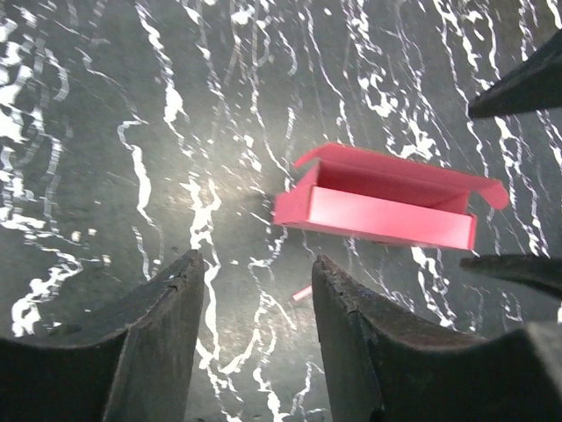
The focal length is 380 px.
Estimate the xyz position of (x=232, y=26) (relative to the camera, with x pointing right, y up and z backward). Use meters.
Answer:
(-0.042, 0.158, -0.326)

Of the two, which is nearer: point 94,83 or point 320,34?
point 94,83

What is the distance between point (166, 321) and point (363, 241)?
0.270m

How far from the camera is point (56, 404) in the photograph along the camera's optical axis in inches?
1.87

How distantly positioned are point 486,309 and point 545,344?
0.386m

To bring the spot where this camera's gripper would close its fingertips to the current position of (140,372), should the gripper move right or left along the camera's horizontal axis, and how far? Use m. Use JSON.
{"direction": "left", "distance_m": 0.017}

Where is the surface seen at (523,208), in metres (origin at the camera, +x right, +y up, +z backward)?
(0.245, 0.002, -0.393)

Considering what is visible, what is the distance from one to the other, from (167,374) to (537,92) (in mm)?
211

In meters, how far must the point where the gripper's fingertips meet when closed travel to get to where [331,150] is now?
0.111

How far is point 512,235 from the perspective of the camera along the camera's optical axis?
1.265 ft

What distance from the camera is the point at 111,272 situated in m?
0.280

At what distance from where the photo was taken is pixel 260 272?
0.312 metres

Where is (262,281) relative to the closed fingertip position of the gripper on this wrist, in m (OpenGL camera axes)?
(-0.005, -0.039, -0.163)

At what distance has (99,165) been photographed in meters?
0.285

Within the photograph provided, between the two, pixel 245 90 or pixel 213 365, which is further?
pixel 245 90

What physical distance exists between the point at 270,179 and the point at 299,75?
9.9cm

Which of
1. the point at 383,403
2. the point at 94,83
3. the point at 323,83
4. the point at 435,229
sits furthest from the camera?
the point at 323,83

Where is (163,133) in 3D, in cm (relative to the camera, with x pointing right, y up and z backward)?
(-9.4, 6.2, -30.1)

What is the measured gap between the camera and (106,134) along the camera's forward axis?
0.289m

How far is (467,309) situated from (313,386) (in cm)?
16.5

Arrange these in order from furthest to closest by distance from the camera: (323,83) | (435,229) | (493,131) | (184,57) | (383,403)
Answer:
(493,131) → (323,83) → (184,57) → (435,229) → (383,403)

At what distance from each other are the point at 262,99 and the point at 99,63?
133mm

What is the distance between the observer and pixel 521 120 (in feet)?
1.321

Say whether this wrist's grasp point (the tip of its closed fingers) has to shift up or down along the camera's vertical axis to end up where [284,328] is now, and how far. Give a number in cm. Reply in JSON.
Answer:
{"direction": "down", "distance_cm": 7.8}

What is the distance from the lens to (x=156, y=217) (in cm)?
29.3

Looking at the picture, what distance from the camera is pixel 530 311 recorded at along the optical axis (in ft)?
1.254

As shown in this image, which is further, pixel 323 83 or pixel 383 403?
pixel 323 83
